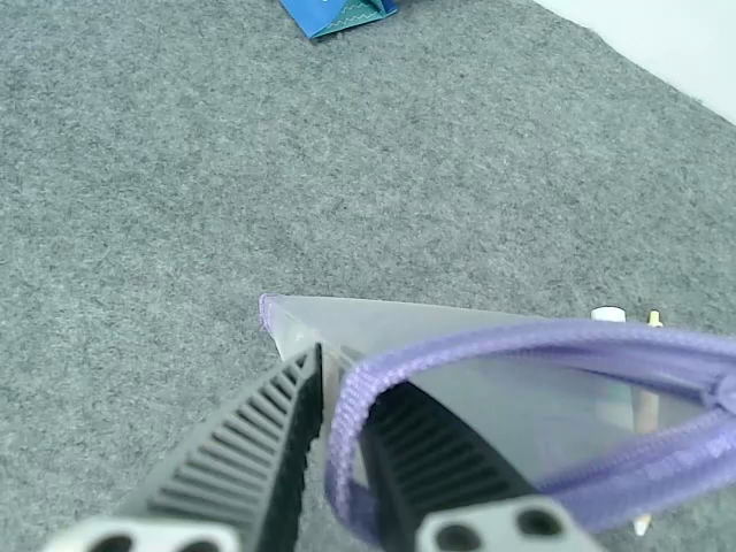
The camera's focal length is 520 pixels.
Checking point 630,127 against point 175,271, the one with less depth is point 175,271.
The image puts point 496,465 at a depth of 9 centimeters.
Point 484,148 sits 39 centimeters from the camera.
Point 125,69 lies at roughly 37 centimeters from the camera.
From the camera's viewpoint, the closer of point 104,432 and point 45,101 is point 104,432.
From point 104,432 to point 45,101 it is 23 centimeters.
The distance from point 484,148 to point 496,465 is 33 centimeters.
